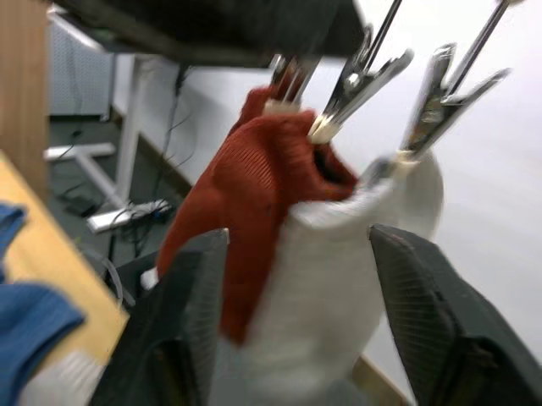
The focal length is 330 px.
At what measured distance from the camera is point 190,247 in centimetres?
8.5

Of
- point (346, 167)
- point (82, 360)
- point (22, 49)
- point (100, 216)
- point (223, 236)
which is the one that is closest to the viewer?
point (223, 236)

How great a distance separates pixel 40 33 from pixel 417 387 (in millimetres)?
436

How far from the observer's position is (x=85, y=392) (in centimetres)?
19.1

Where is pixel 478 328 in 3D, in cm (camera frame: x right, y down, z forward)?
(3.8, 2.4, 6.0)

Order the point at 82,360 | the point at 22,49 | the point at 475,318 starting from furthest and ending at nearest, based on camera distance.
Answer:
the point at 22,49 → the point at 82,360 → the point at 475,318

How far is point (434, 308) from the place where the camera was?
2.59 inches

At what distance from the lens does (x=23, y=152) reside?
0.393m

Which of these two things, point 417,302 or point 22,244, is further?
point 22,244

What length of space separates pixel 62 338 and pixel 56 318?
0.014m

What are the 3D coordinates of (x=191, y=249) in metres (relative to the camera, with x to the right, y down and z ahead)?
(-0.020, 0.013, 0.084)

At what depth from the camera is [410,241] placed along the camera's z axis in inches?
3.32

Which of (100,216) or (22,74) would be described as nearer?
(22,74)

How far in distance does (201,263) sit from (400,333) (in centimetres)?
5.0

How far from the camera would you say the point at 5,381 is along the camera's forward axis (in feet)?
0.596

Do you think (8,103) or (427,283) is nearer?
(427,283)

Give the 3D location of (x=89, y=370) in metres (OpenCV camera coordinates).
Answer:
(-0.113, 0.106, 0.202)

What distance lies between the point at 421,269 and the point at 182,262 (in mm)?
55

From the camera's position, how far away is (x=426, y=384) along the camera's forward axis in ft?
0.221

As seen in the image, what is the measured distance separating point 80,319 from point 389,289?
0.226 meters

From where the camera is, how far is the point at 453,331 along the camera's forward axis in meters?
0.061

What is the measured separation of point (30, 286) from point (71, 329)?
0.044 m

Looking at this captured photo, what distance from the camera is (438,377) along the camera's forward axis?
64mm
